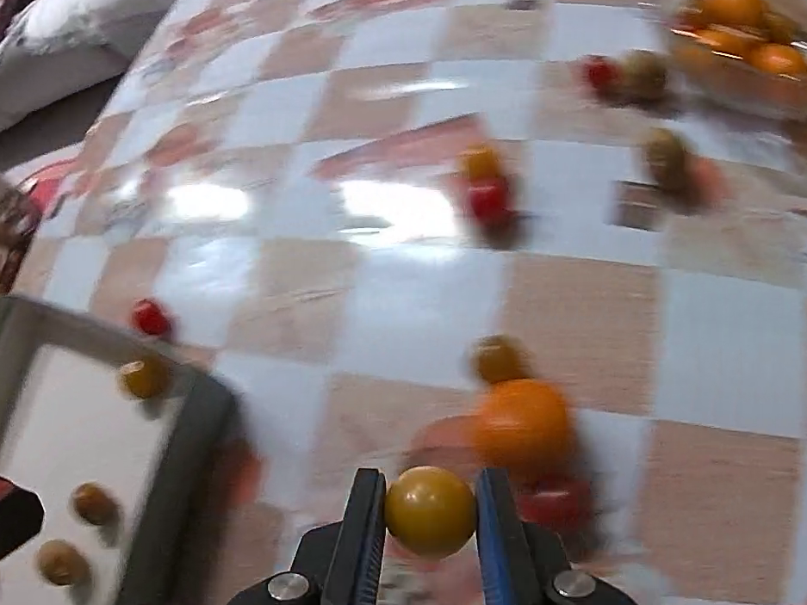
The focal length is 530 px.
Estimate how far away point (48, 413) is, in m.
0.270
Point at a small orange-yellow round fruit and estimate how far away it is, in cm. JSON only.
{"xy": [432, 512], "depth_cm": 10.6}
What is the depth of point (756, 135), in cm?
20.9
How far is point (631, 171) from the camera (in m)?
0.221
